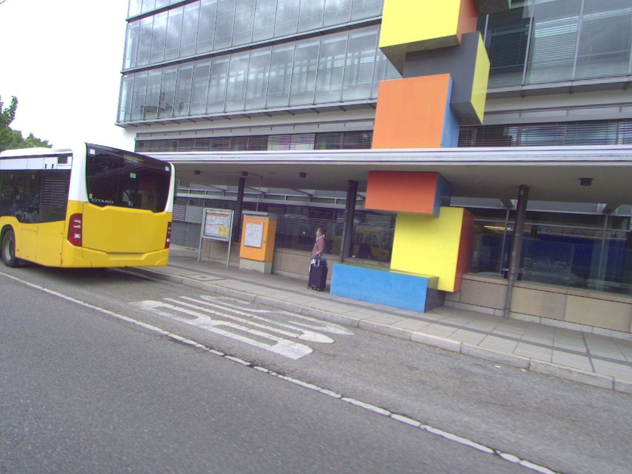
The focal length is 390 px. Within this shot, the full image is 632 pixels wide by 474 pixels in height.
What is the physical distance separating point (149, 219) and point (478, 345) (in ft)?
25.5

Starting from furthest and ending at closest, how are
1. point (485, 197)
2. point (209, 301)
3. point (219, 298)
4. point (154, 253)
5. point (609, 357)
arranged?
point (485, 197) > point (154, 253) > point (219, 298) > point (209, 301) > point (609, 357)

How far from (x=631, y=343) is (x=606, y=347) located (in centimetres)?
146

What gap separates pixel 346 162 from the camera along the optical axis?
9820 mm

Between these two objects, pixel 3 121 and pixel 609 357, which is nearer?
pixel 609 357

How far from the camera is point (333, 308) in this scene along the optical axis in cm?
835

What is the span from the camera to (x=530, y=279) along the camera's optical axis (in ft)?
32.3

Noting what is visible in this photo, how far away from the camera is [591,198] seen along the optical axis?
34.1 ft

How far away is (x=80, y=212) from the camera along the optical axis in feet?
26.8

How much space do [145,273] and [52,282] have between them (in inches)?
99.6

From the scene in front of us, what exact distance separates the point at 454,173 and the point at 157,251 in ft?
24.7

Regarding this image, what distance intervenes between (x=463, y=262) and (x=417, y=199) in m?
2.12

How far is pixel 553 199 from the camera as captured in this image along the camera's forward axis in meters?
11.1

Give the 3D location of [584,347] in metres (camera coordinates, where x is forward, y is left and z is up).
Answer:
(7.26, -4.91, -1.95)

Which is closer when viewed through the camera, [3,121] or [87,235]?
[87,235]

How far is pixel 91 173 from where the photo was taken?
27.1 ft

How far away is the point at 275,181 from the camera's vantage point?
14636mm

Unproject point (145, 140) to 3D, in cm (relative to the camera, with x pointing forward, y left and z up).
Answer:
(2405, 1061, 577)

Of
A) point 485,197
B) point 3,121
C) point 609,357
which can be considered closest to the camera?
point 609,357

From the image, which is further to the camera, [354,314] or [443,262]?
[443,262]

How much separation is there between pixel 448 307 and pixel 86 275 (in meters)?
9.64

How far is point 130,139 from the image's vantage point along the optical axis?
81.7 feet

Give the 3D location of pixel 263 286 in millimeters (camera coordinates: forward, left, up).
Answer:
(10205, 1387, -1264)
